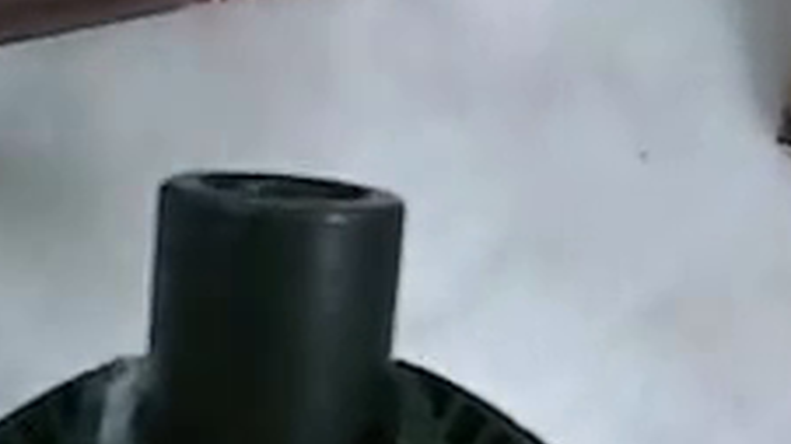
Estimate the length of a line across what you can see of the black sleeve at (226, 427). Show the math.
Physical span ≈ 2.3 cm
Endpoints: (100, 425), (390, 431)
Span in the image = √((390 − 100)² + (431 − 425)²) = 290 px
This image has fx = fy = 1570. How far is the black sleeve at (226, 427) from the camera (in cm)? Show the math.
Distance = focal length × physical span ÷ span in the image = 1570 × 2.3 ÷ 290 = 12.5 cm
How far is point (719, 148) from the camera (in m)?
0.16
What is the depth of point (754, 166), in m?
0.16
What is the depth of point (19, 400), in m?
0.15
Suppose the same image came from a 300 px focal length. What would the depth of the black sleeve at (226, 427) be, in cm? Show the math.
Distance = focal length × physical span ÷ span in the image = 300 × 2.3 ÷ 290 = 2.4 cm
